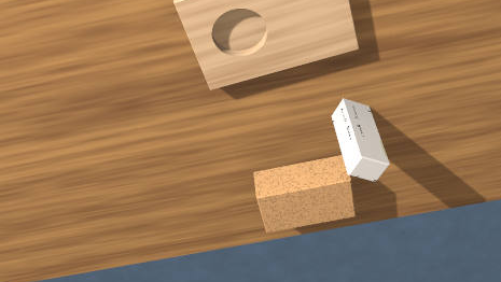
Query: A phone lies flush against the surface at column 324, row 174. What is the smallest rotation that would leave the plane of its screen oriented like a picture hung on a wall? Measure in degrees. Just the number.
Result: 0
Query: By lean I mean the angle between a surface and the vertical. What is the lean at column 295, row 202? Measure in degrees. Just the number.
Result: 90
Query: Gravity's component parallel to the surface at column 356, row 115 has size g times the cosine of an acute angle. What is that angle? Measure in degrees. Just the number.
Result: 0
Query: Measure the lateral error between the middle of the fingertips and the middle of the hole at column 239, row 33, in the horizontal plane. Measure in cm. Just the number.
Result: 10.6
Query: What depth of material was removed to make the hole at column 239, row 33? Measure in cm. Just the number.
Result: 0.7
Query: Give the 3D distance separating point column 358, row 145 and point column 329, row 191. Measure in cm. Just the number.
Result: 7.0
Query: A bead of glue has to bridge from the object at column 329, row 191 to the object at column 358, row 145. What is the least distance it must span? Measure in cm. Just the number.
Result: 3.1
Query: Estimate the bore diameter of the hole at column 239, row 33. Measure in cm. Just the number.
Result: 3.5
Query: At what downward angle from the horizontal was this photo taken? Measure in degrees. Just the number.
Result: 48
